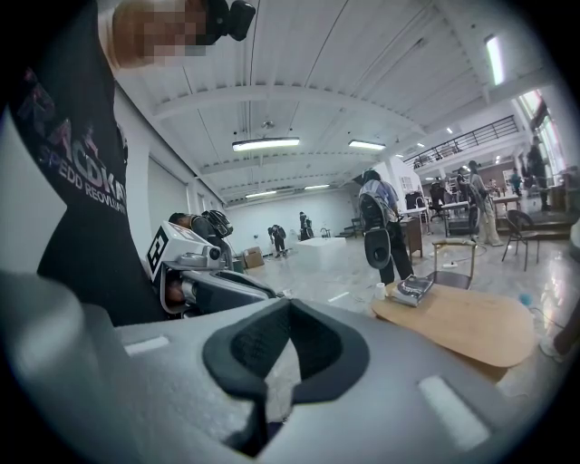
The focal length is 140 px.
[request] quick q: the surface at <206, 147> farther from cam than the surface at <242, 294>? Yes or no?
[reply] Yes
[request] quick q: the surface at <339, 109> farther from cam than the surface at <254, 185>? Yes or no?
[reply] No
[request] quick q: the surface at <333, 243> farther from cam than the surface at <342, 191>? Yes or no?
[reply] No
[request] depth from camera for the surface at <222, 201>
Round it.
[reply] 4.5 metres
